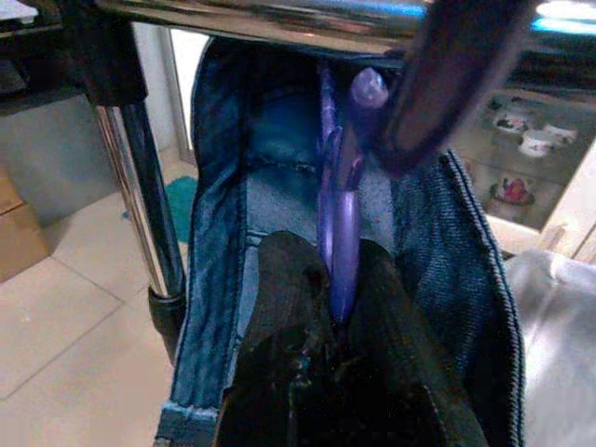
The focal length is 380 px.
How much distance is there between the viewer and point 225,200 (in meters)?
0.180

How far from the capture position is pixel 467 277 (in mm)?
101

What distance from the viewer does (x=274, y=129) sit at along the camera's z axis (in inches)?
6.84

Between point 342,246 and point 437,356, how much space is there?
0.086ft

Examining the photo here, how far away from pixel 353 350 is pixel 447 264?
51 millimetres

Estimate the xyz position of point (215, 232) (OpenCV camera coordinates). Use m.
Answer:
(-0.037, 0.007, 0.179)

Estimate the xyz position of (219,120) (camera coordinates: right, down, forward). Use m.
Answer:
(-0.033, -0.043, 0.166)

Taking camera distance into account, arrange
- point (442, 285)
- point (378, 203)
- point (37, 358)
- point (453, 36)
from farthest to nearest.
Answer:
point (37, 358)
point (378, 203)
point (442, 285)
point (453, 36)

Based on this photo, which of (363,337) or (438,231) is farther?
(438,231)

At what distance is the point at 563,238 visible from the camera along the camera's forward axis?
2.057ft

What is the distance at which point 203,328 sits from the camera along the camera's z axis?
18.1cm

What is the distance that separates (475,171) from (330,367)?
30.43 inches

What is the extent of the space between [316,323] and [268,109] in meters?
0.127

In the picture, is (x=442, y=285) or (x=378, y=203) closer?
(x=442, y=285)

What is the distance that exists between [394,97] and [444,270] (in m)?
0.063

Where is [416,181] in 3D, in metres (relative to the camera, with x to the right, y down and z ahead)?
(0.038, -0.012, 0.117)

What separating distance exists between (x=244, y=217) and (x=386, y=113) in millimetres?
124

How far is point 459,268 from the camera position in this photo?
0.340 feet

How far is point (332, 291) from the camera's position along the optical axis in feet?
0.249

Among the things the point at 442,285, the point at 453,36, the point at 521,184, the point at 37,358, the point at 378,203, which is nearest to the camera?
the point at 453,36

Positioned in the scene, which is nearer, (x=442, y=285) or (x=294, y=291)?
(x=294, y=291)

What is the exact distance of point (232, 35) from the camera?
12.0 cm

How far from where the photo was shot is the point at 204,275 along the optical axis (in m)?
0.179
